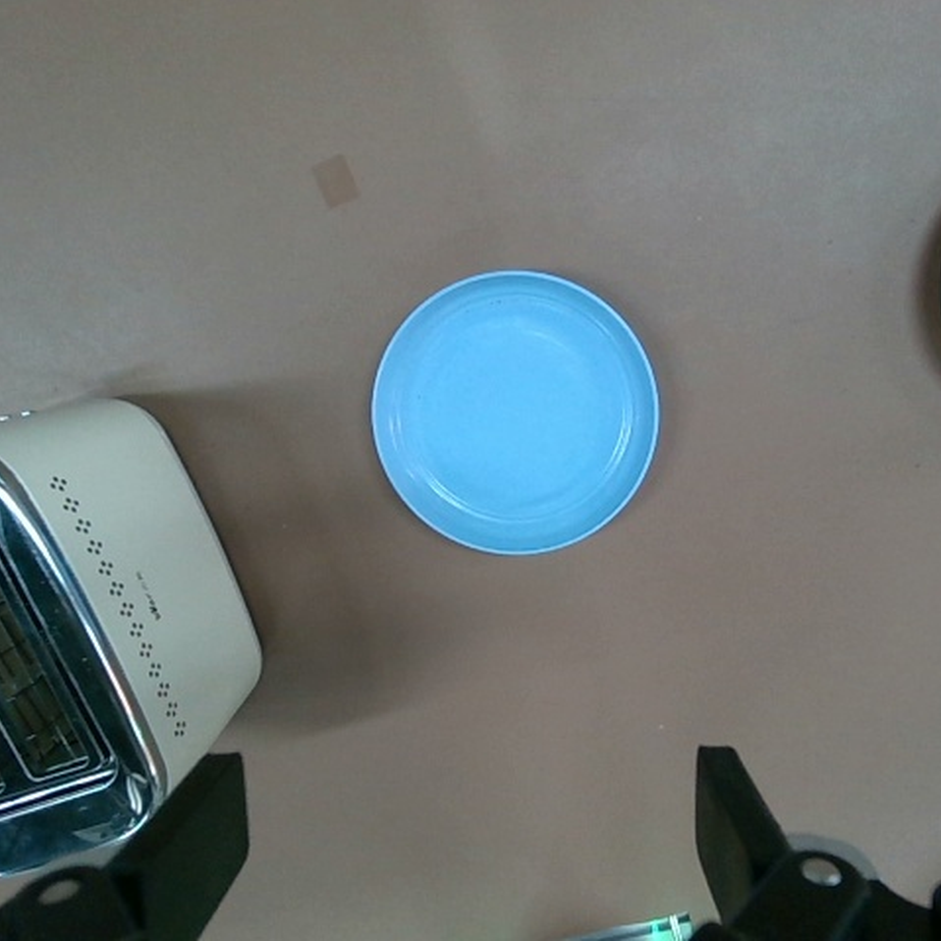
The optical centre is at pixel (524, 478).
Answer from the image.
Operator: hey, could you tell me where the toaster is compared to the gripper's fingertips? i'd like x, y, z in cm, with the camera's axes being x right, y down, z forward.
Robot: (-23.3, -1.8, 23.0)
